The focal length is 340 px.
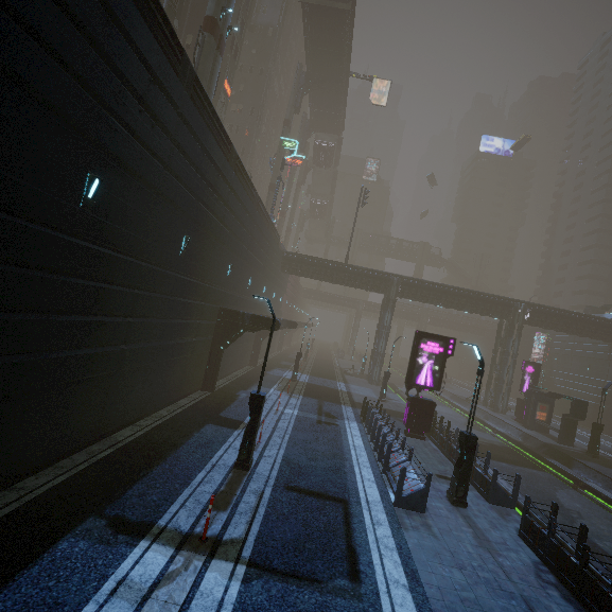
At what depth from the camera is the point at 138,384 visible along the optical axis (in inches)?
511

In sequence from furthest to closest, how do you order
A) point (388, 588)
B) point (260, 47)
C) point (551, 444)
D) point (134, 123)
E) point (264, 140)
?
point (264, 140) > point (260, 47) > point (551, 444) > point (134, 123) > point (388, 588)

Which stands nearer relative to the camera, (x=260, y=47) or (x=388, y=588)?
(x=388, y=588)

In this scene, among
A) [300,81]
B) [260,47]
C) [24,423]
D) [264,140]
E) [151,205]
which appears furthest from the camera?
[264,140]

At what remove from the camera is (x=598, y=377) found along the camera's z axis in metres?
39.6

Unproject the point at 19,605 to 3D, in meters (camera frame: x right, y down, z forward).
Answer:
(-4.38, 4.58, 5.24)

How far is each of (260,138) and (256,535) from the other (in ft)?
199

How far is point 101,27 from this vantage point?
7.69 m

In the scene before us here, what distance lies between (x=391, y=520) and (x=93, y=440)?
959 cm

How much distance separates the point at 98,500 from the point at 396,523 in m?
7.90

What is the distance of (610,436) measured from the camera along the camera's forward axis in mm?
36225

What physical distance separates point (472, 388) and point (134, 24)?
6271 centimetres

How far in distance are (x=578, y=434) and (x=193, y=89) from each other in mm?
42748

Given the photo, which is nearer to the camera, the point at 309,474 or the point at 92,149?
the point at 92,149

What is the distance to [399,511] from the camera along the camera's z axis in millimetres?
10441

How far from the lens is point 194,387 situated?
62.9 feet

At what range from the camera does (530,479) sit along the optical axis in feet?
64.0

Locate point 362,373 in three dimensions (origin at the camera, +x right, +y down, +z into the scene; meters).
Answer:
(7.22, 8.76, 43.24)

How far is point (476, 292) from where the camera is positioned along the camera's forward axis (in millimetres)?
35812

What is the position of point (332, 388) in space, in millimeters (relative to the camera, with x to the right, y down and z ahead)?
(2302, 7175, 29149)

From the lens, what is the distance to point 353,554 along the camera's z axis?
800 cm

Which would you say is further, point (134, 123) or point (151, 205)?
point (151, 205)

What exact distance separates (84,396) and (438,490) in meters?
12.6
